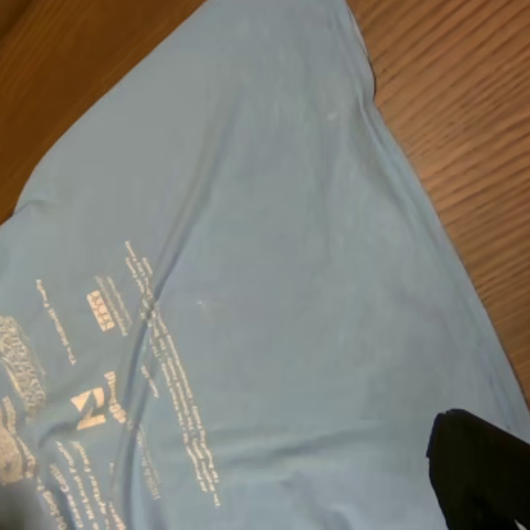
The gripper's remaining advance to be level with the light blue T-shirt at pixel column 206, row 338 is 29.5 centimetres.
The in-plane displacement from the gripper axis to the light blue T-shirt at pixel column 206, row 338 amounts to 0.6 centimetres right and 17.9 centimetres down.
